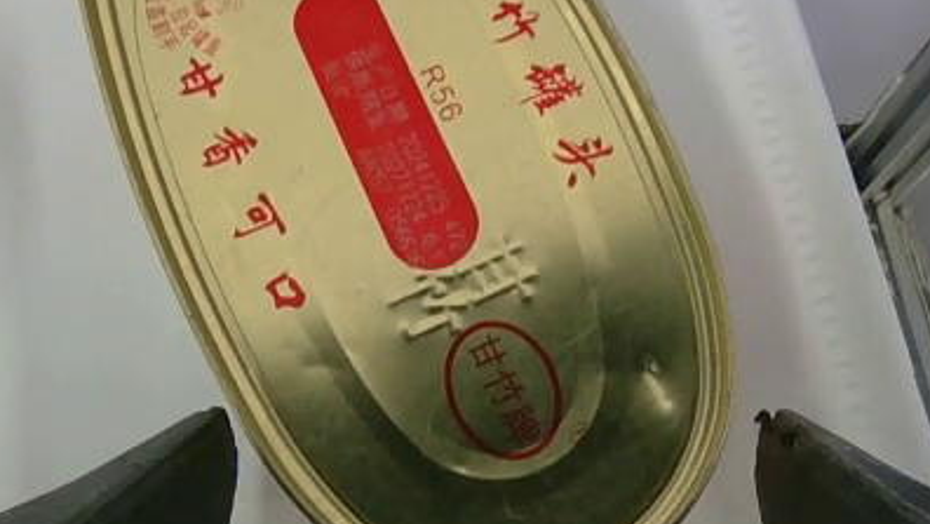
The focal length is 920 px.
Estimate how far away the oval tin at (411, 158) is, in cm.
13.4
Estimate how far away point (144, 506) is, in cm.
11.3
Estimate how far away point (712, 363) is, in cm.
12.7
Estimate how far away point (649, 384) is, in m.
0.127
